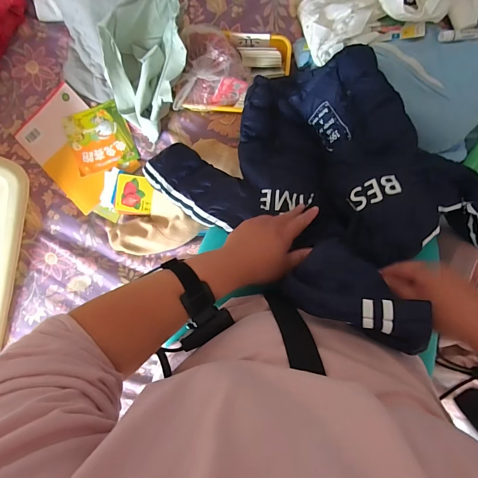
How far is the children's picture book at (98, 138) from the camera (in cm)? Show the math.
Edges: (89, 108), (111, 168)
Physical size ≈ 14.3 cm
Apparent size = sqrt((111 - 89)^2 + (168 - 108)^2) = 64 px
Focal length ≈ 320 px
Distance from the camera = focal length * physical size / apparent size = 320 * 14.3 / 64 = 71.5 cm
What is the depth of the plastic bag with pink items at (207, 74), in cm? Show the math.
Edges: (207, 26), (207, 111)
Physical size ≈ 17.0 cm
Apparent size = 111 - 26 = 85 px
Distance from the camera = focal length * physical size / apparent size = 320 * 17.0 / 85 = 64.0 cm
